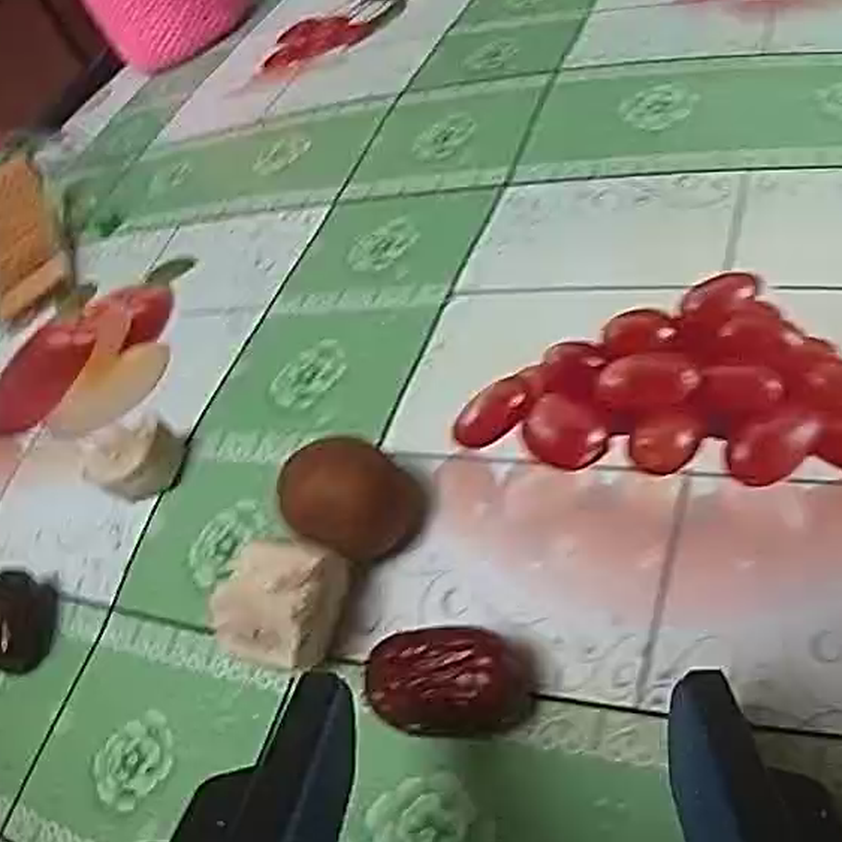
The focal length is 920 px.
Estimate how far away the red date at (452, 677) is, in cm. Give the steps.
Actual size ~ 1.9 cm
Edges: (452, 625), (452, 739)
Apparent size = 739 - 625 = 114 px
Depth = focal length * actual size / apparent size = 920 * 1.9 / 114 = 15.3 cm
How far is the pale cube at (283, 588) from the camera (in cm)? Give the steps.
Actual size ~ 2.4 cm
Edges: (255, 664), (302, 541)
Apparent size = sqrt((302 - 255)**2 + (664 - 541)**2) = 132 px
Depth = focal length * actual size / apparent size = 920 * 2.4 / 132 = 16.7 cm
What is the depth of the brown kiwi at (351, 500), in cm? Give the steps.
Actual size ~ 2.9 cm
Edges: (286, 461), (415, 539)
Apparent size = sqrt((415 - 286)**2 + (539 - 461)**2) = 151 px
Depth = focal length * actual size / apparent size = 920 * 2.9 / 151 = 17.7 cm
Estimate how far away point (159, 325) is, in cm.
26.4
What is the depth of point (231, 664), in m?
0.177
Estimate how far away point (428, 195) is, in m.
0.256
